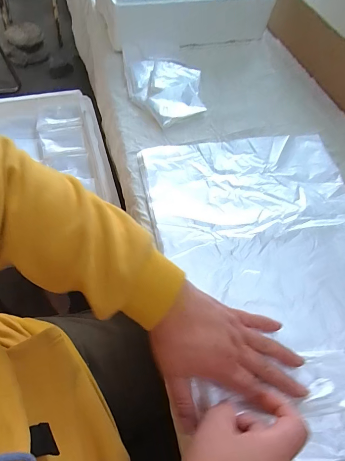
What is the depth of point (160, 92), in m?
0.524
